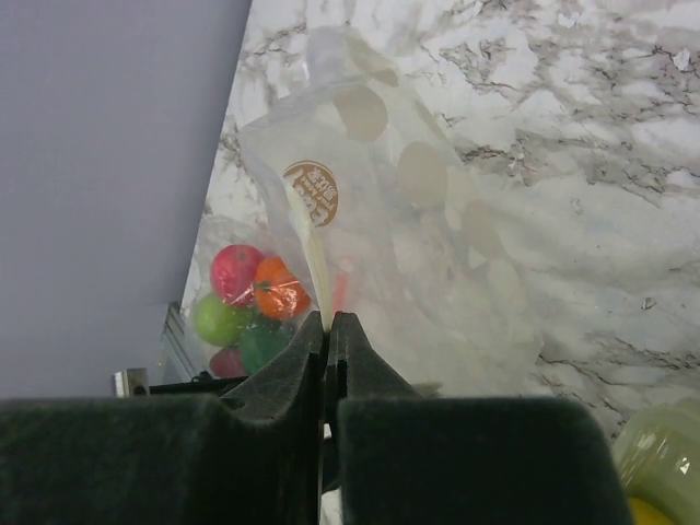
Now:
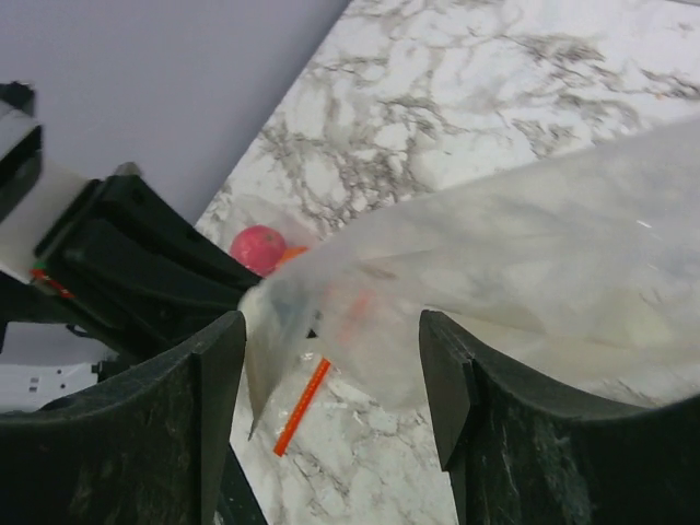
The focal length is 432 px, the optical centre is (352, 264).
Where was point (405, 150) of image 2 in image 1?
[344, 121]
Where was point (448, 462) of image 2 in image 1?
on the gripper
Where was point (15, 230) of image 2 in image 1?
moved
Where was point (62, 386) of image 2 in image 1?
hidden
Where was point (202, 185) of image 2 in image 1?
[187, 211]
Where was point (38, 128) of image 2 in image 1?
moved
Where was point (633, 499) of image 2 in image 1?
on the gripper
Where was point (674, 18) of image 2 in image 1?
out of view
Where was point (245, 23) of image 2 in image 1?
[160, 38]
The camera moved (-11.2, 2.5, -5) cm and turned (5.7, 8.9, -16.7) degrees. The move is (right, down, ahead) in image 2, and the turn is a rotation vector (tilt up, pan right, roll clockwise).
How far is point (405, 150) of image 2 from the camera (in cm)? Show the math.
Match in image 1: (344, 121)
Lens distortion: small
Without the rotation = (344, 121) rotated by (-5.7, -8.9, 16.7) degrees = (313, 160)
Shift in x = 313 - 405 = -92 px
Pixels from centre = 313 - 352 = -39 px
Depth = (focal length * move right - pixels from centre * move ahead) / shift = (432 * (-11.2) - (-39) * (-5)) / (-92) = (-4838.4 - 195) / (-92) = -5033.4 / (-92) = 54.7 cm
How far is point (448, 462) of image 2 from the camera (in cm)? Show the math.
Match in image 1: it moves with the camera, so can't triangulate
Depth ≈ 11.0 cm
